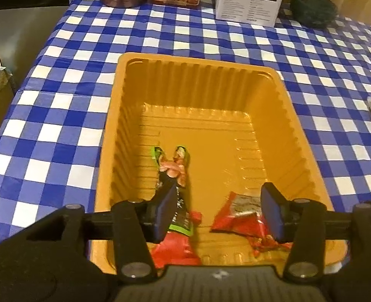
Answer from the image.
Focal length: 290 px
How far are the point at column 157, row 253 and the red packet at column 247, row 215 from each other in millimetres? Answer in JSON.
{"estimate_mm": 97}
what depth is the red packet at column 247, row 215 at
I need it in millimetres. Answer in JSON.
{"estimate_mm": 277}
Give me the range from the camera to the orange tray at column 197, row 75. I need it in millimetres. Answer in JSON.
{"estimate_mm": 361}
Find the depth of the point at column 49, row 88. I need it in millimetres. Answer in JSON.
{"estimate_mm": 375}
